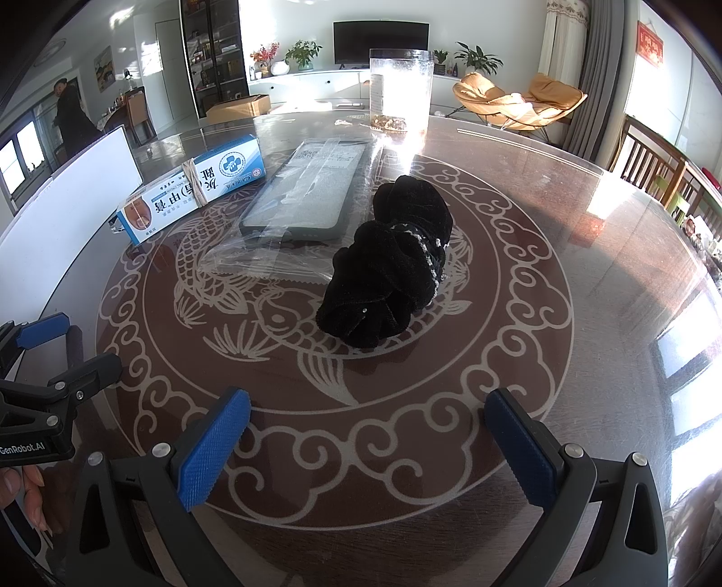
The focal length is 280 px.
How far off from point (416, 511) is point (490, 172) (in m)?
0.304

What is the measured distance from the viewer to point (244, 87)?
6.740 feet

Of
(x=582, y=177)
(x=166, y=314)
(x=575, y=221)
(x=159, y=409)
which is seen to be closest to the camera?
(x=159, y=409)

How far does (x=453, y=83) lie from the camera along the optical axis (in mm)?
1729

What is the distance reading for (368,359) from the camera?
0.133 meters

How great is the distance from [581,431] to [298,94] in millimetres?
2761

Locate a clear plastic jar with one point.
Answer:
[400,90]

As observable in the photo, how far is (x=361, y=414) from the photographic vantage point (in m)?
0.117

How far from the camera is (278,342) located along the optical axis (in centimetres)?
13.8

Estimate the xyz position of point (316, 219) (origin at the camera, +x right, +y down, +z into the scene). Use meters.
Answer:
(-0.033, -0.062, 0.183)

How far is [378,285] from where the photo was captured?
9.5cm

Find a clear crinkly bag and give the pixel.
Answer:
(303, 194)

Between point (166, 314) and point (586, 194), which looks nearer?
point (166, 314)

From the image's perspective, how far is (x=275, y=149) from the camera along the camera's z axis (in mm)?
286

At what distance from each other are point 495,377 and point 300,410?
0.314 feet

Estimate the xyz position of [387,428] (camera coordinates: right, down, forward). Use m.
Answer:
(0.010, 0.052, 0.113)

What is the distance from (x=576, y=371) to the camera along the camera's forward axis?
0.124 metres

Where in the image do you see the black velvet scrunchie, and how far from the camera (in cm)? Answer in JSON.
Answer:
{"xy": [388, 276], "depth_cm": 9.3}

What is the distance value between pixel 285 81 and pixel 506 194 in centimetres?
258.1

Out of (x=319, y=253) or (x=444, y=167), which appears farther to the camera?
(x=444, y=167)
